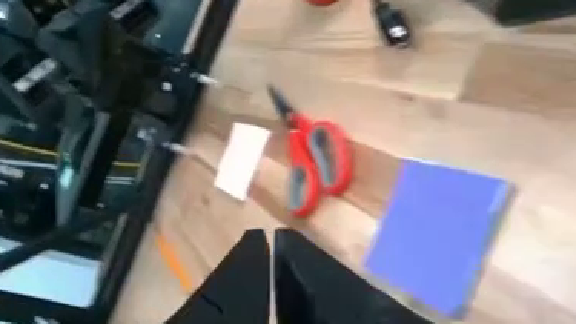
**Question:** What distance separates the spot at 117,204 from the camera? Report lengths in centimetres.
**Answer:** 71.8 cm.

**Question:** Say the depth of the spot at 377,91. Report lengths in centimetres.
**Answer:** Estimated at 38.8 cm.

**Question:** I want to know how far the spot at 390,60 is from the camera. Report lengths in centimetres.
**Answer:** Roughly 38.8 cm from the viewpoint.

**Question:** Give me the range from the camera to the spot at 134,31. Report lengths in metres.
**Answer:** Roughly 0.535 m.

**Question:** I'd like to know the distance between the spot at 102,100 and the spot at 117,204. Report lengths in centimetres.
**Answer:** Close to 18.5 cm.

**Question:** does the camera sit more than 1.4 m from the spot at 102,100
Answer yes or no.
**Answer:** No

